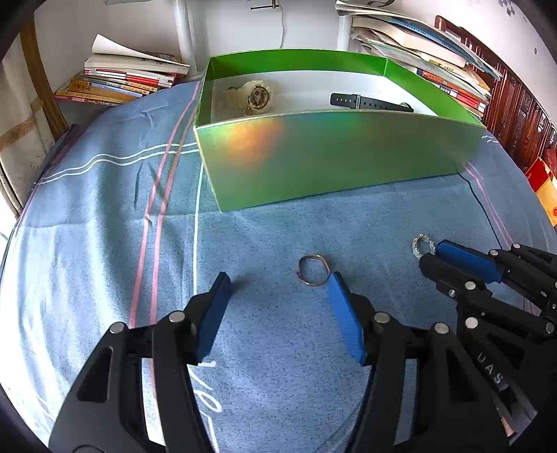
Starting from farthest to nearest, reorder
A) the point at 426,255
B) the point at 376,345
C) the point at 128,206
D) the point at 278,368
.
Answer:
the point at 128,206, the point at 426,255, the point at 278,368, the point at 376,345

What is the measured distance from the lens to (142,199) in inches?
6.57

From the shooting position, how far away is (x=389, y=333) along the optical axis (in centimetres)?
6.5

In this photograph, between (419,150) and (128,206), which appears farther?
(128,206)

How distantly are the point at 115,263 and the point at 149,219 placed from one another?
47 mm

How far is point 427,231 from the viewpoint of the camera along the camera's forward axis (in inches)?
5.74

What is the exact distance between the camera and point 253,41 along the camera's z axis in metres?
0.378

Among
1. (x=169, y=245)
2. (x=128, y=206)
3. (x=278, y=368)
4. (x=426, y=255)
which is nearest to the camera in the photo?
(x=278, y=368)

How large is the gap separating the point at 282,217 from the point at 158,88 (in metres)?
0.379

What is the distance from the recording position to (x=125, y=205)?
0.535ft

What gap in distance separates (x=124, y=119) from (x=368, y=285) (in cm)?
41.7

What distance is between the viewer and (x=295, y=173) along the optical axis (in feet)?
0.453

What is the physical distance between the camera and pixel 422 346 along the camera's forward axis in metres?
0.059

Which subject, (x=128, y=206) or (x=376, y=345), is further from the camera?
(x=128, y=206)

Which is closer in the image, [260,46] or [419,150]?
[419,150]

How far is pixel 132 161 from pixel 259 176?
17.8 centimetres

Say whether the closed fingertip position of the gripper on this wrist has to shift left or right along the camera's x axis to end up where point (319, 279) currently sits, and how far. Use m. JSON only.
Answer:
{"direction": "right", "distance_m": 0.026}

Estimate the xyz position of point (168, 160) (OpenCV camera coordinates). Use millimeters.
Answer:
(-114, -63, 195)

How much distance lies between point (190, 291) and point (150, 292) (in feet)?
0.102

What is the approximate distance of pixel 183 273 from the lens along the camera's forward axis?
0.130m

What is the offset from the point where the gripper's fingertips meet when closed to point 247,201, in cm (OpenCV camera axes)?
(-2.2, -4.9, 2.0)

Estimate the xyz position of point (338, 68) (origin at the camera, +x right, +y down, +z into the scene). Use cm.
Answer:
(9.0, -22.7, 24.9)

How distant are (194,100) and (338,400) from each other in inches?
15.10

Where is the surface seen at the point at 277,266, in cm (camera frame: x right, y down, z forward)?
(-0.1, 2.8, 13.3)

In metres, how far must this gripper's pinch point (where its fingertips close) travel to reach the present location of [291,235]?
0.031

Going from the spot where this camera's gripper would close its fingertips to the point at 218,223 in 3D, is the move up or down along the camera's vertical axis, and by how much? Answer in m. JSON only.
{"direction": "up", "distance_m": 0.033}

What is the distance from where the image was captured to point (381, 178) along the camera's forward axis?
0.164 metres
